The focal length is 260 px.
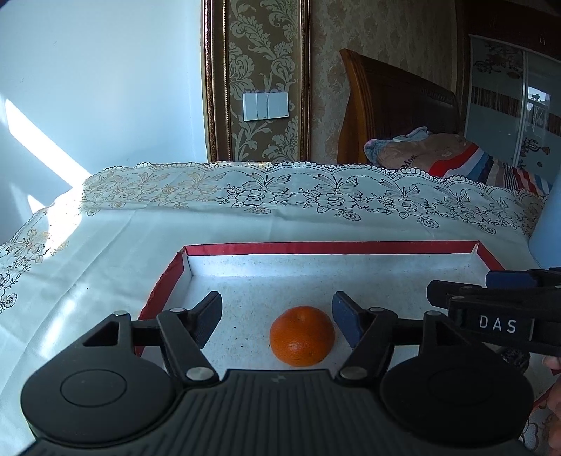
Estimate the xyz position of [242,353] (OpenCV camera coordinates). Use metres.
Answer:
(-0.025, 0.087, 0.175)

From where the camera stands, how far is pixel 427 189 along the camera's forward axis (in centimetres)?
43.7

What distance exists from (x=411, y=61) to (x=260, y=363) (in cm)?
187.2

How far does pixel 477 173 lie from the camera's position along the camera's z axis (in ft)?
3.86

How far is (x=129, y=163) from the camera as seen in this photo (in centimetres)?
67.3

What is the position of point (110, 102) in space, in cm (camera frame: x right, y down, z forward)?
(-46.7, -36.3, 55.5)

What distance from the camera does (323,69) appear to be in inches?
36.20

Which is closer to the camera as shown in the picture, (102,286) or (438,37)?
(102,286)

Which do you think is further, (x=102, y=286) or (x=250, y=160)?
(x=250, y=160)

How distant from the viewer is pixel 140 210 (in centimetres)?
35.8

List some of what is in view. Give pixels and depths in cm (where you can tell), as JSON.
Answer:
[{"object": "orange mandarin", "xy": [302, 335], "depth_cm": 15.2}, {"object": "white floral lace cloth", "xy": [315, 196]}, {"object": "shallow red-rimmed tray", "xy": [329, 247], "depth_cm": 23.8}]

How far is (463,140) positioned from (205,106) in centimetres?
174.3

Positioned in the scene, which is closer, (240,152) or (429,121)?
(240,152)

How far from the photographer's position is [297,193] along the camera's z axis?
0.41m

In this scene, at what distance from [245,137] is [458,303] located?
31.30 inches

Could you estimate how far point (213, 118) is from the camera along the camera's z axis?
2.273 ft

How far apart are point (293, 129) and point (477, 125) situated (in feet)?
10.40

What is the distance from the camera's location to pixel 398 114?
1164mm
